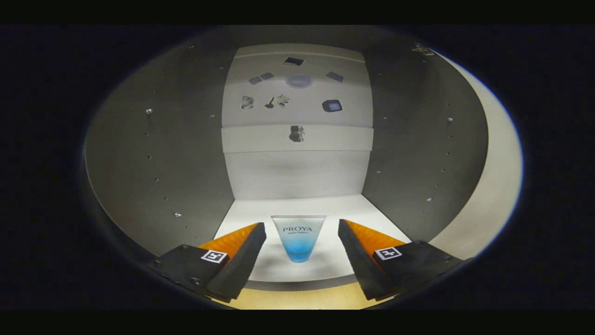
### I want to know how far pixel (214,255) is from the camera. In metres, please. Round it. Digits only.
0.07

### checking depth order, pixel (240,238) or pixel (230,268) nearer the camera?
pixel (230,268)

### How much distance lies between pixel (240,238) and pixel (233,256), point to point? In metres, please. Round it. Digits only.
0.03

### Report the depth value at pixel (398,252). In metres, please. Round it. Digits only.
0.06

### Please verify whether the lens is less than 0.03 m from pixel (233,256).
No

